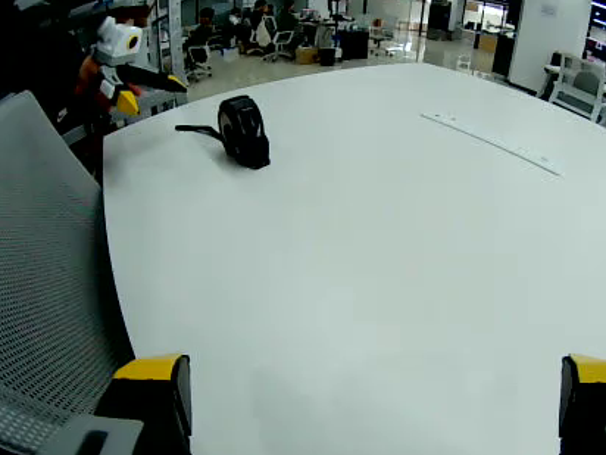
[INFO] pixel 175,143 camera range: 52.4 cm
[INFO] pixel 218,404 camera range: 18.6 cm
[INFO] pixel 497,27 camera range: 417.4 cm
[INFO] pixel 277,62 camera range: 452.2 cm
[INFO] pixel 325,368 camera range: 20.4 cm
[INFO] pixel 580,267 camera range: 23.8 cm
